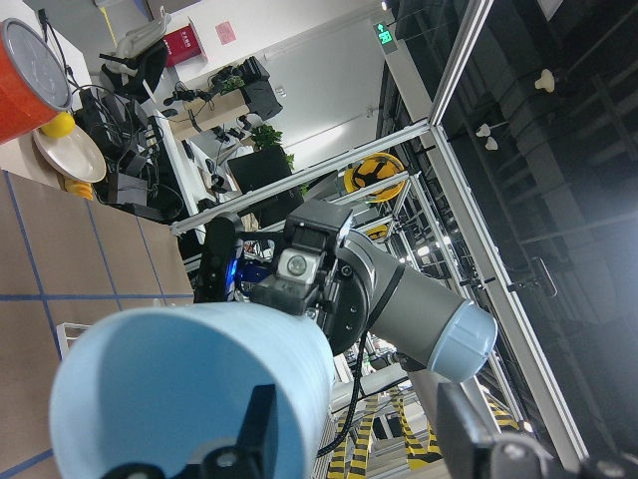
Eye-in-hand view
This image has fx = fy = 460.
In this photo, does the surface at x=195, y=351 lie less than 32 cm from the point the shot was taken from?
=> Yep
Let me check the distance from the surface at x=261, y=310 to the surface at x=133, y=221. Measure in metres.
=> 1.196 m
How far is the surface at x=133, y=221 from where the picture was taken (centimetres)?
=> 125.4 cm
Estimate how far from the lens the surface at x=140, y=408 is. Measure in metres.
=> 0.162 m
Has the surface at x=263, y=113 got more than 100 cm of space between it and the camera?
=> Yep
